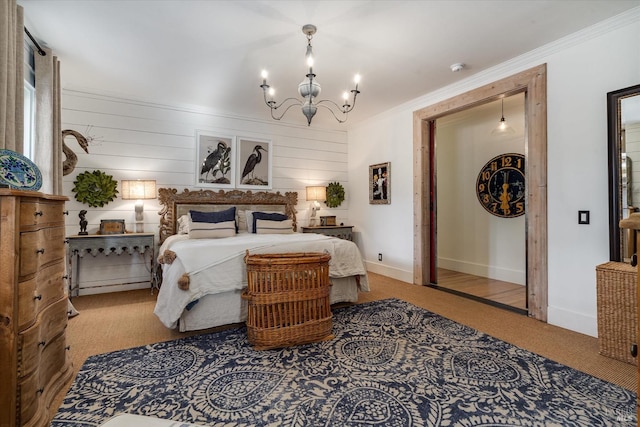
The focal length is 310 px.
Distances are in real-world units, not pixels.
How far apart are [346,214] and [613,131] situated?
158 inches

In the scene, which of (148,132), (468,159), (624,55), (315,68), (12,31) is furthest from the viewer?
(468,159)

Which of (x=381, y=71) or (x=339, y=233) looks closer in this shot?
(x=381, y=71)

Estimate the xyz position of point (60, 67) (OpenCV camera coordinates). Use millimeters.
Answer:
(-2777, -1563, 3305)

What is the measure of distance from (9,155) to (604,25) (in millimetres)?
4355

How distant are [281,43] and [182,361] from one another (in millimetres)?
2854

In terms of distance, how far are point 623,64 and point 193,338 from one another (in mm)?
4279

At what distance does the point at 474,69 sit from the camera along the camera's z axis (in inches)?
139

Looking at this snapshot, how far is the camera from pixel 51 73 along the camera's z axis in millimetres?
2967

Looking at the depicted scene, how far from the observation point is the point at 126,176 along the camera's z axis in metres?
4.25

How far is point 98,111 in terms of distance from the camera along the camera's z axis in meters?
4.10

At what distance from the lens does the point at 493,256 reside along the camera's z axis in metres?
4.95

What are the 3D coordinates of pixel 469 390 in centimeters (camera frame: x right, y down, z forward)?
(90, 106, 186)

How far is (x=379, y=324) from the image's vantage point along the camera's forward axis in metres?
2.92

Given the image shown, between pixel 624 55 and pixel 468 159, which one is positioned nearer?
pixel 624 55

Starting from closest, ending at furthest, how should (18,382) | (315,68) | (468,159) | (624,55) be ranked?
(18,382) < (624,55) < (315,68) < (468,159)

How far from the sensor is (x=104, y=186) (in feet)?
13.2

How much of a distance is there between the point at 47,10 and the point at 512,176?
5596mm

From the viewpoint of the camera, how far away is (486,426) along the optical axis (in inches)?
60.9

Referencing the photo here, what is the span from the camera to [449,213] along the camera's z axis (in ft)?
18.7

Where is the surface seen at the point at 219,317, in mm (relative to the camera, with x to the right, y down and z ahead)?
(-908, 940, 2791)

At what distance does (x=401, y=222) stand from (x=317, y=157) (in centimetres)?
199

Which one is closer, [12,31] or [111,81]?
[12,31]
